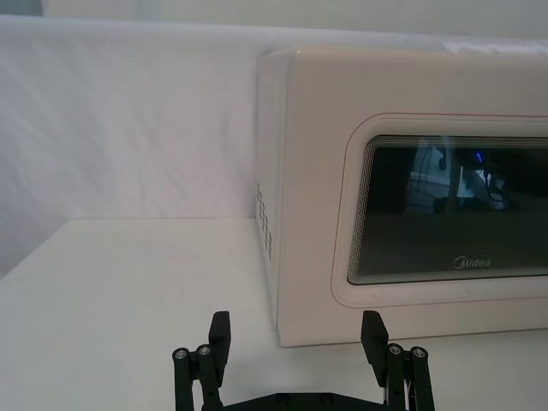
farther of the point at column 163, row 246 and the point at column 469, row 120:
the point at column 163, row 246
distance camera to the point at column 391, row 184:
248 millimeters
the point at column 66, row 271 depth:
417 millimeters
the point at column 471, row 115 observed depth:
229 millimeters
the point at column 155, row 134 depth:
508 millimeters
straight-line distance the point at column 469, row 120 to the point at column 471, row 115:
3 millimeters
true distance the point at column 66, row 271 to the point at column 163, row 246:
121 millimeters
